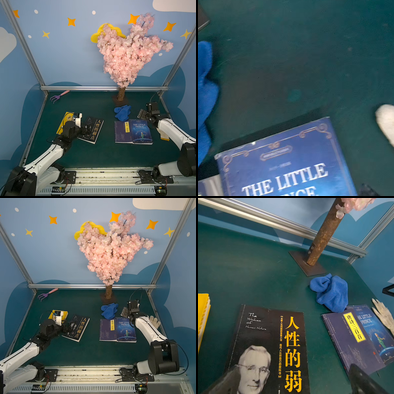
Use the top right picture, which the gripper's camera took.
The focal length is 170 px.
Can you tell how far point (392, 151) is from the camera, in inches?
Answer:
8.8 in
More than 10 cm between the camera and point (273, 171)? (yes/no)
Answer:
yes
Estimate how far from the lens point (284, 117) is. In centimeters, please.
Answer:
22.9 cm
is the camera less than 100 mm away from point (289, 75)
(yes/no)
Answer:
no
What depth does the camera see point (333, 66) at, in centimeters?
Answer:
24.9 cm
